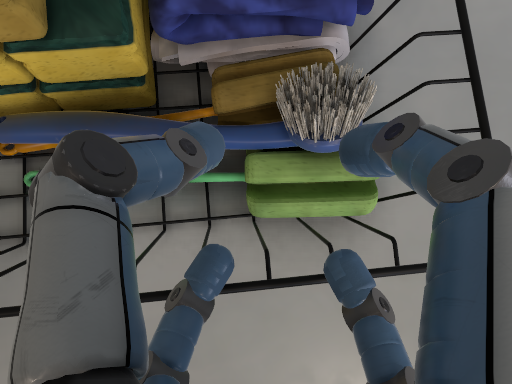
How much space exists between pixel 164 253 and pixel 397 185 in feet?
0.586

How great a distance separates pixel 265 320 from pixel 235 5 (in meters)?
0.202

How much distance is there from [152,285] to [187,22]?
176 mm

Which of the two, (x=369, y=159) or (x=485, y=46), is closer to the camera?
(x=369, y=159)

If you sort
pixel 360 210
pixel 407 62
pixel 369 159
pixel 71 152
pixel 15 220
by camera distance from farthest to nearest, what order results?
pixel 407 62, pixel 15 220, pixel 360 210, pixel 369 159, pixel 71 152

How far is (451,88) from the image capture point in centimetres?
27.8

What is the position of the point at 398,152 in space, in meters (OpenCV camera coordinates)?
(0.034, -0.009, 0.083)

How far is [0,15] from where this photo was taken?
0.150m

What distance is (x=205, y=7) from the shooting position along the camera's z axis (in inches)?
7.86

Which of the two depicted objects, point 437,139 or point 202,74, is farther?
point 202,74

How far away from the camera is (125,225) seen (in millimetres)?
61

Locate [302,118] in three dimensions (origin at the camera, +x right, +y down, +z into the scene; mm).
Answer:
(23, -37, 174)

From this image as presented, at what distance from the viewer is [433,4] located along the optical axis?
287mm

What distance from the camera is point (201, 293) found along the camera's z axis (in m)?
0.128

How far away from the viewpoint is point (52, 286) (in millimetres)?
48

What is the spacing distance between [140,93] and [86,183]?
0.188 metres

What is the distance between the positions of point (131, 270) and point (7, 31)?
16.4 centimetres

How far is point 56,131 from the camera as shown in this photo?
0.719 feet

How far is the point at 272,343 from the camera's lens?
0.242 m

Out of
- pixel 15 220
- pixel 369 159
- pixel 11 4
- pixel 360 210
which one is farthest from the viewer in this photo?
pixel 15 220

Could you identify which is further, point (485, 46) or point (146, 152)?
point (485, 46)

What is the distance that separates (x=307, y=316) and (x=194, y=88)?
0.187 meters

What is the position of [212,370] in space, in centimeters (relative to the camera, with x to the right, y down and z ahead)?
(-3.0, 12.1, 23.7)
